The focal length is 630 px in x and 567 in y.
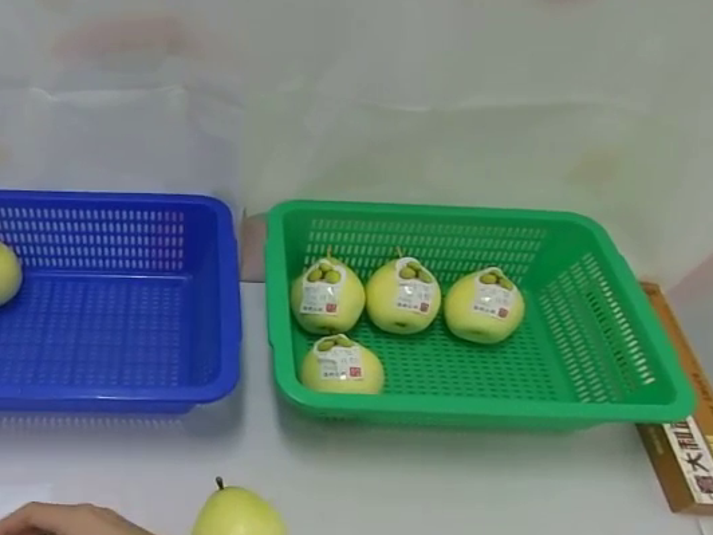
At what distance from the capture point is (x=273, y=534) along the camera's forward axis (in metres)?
0.46

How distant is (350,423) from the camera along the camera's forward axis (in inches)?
24.29

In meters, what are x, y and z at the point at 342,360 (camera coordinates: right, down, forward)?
(-0.012, 0.092, 0.575)

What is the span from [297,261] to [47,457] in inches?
13.57

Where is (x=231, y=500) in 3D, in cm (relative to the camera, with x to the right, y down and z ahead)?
(-9.5, 20.4, 47.6)

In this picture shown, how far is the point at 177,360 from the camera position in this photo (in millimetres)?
622

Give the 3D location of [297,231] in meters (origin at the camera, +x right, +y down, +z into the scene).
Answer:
(-0.063, -0.043, 0.687)

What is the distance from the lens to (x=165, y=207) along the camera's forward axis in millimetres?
648

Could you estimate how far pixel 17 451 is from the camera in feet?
1.69

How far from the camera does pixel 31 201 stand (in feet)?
2.01

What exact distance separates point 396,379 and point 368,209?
0.645ft

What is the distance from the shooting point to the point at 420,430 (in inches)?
24.77

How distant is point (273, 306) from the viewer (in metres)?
0.58

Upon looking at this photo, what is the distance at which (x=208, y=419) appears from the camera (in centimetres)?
57.9

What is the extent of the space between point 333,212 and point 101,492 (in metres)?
0.38

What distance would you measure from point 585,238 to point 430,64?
27.6 cm
